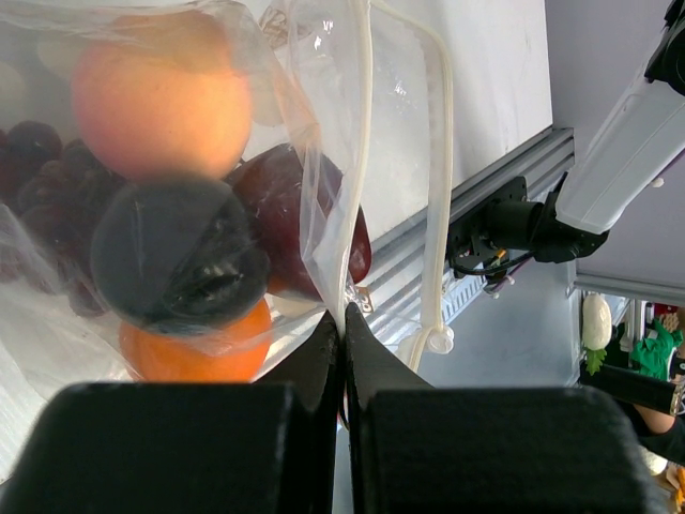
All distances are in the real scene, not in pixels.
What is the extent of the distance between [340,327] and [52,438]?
9.1 centimetres

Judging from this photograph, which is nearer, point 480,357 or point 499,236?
point 499,236

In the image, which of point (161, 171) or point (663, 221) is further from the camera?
point (663, 221)

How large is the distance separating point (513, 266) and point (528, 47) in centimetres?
30.9

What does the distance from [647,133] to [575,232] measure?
0.129 meters

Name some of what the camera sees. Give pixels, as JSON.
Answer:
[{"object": "zipper", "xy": [364, 129]}, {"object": "zip-top bag", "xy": [310, 107]}]

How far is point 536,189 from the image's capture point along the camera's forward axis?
649 mm

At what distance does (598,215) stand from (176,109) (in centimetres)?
40.3

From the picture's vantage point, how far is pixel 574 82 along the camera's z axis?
67.7 cm

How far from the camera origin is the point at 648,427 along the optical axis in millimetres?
1381

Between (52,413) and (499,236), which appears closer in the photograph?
(52,413)

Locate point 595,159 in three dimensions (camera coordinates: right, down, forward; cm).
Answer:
(23.1, -9.4, 38.3)

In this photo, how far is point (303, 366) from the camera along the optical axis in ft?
0.295

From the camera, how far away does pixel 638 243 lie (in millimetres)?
715

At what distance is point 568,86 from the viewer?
26.94 inches

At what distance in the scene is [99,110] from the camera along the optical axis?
0.170 metres

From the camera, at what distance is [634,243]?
2.359ft

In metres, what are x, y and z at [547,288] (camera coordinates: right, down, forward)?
(0.351, 0.049, 0.726)
